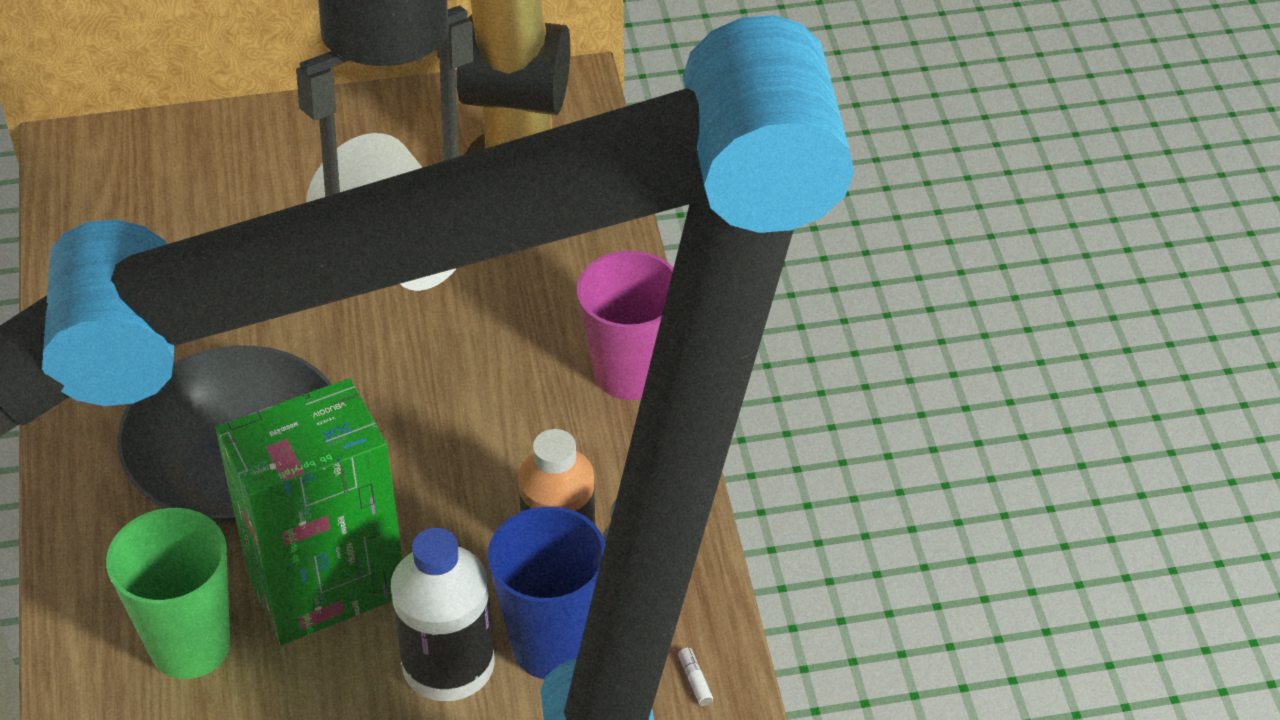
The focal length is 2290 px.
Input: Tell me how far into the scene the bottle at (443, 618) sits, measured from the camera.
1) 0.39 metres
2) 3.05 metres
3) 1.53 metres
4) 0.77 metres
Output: 3)
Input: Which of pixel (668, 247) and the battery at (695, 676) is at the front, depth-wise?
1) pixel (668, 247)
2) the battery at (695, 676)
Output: 2)
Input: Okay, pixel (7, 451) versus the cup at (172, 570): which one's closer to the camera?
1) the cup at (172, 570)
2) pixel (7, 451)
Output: 1)
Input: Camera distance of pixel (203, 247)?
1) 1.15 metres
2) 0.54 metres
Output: 1)
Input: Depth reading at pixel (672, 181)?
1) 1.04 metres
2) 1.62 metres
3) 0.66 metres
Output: 1)
